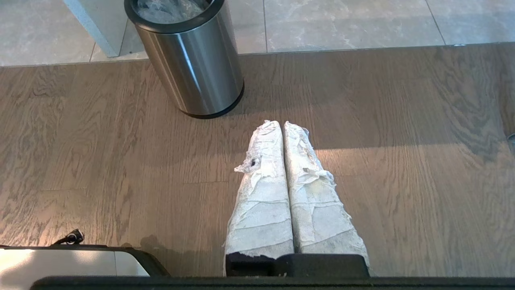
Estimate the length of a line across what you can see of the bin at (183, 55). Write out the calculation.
Actual span ≈ 20.5 cm
Endpoints: (151, 63), (234, 44)
Span in pixels = √((234 − 151)² + (63 − 44)²) = 85 px
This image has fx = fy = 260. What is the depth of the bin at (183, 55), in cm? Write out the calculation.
Distance = focal length × actual span ÷ span in pixels = 260 × 20.5 ÷ 85 = 62.7 cm
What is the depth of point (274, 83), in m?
0.835
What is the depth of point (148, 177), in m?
0.712
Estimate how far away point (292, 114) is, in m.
0.787
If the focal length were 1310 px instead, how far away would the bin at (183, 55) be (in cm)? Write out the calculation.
Distance = focal length × actual span ÷ span in pixels = 1310 × 20.5 ÷ 85 = 315.9 cm
